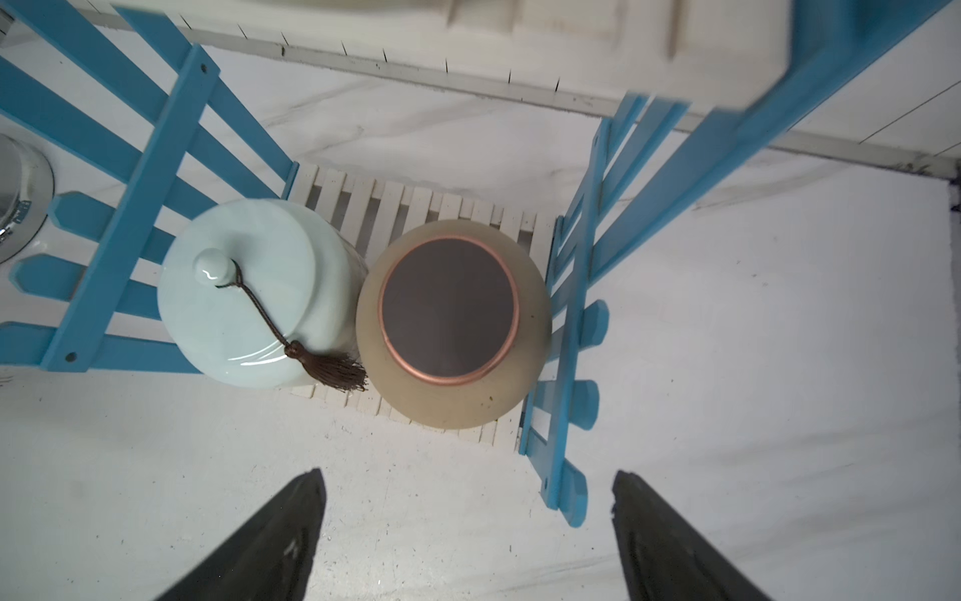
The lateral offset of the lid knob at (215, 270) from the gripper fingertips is 14 centimeters left.
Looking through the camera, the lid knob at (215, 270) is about 19 centimeters away.
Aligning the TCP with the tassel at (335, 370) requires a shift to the left.
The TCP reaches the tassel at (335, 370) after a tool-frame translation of 9 centimeters left, 5 centimeters down and 12 centimeters forward.
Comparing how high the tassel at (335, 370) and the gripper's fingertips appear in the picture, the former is higher.
